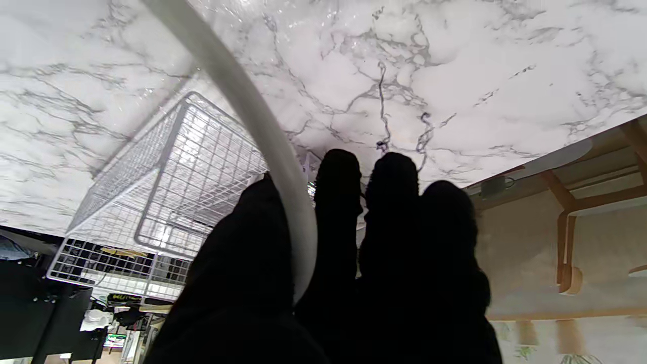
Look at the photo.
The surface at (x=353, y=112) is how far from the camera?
Estimated at 0.287 meters.
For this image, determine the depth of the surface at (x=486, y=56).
That's 0.223 meters.
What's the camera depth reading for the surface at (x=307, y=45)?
Close to 0.224 meters.
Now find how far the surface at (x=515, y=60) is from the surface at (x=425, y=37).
roughly 0.081 meters
